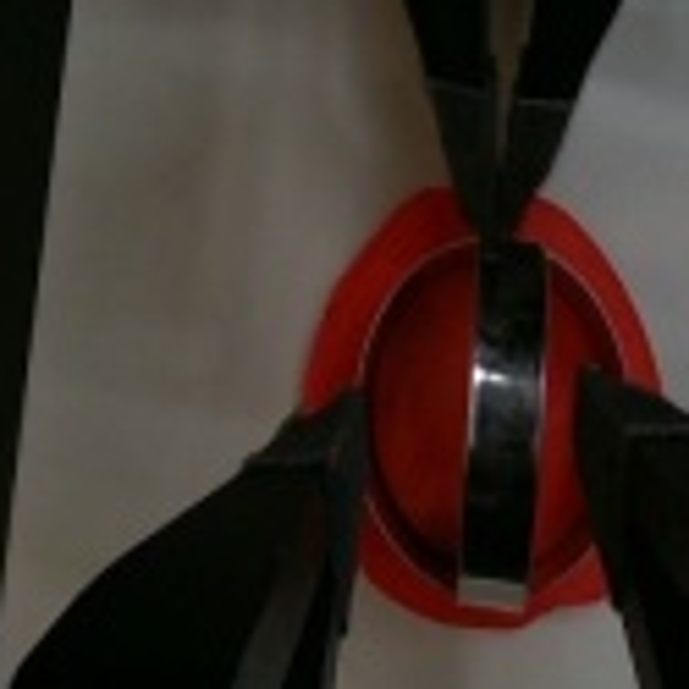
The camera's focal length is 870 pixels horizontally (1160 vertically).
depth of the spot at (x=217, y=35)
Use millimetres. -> 192 mm
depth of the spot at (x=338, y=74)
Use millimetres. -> 189 mm
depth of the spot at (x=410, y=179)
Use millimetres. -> 187 mm
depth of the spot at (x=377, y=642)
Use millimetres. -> 185 mm
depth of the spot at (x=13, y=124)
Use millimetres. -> 197 mm
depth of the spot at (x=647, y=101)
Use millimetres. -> 179 mm
